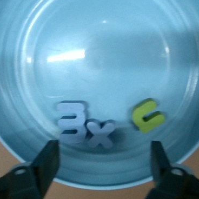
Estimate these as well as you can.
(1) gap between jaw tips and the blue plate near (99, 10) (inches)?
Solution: 4.7 inches
